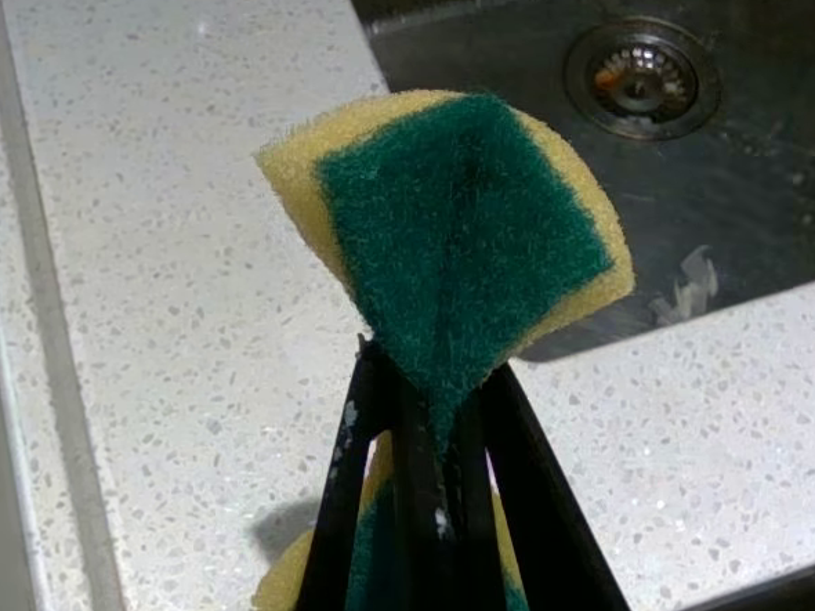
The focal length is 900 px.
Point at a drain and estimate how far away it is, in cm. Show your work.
Position in the image: (643, 75)
Edges: (565, 78), (718, 78)
Apparent size = 718 - 565 = 153 px
Physical size ≈ 11.1 cm
Distance = focal length · physical size / apparent size = 900 · 11.1 / 153 = 65.3 cm
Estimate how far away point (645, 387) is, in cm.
29.7
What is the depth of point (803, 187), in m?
0.60
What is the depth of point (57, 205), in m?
0.33
